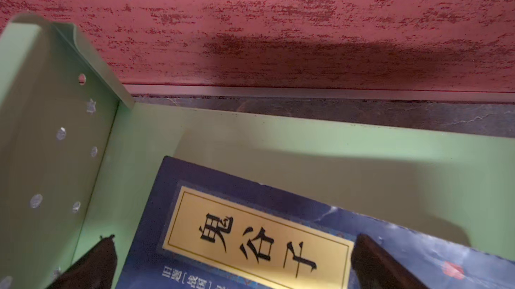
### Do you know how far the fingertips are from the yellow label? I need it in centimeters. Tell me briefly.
I estimate 2.5 centimeters.

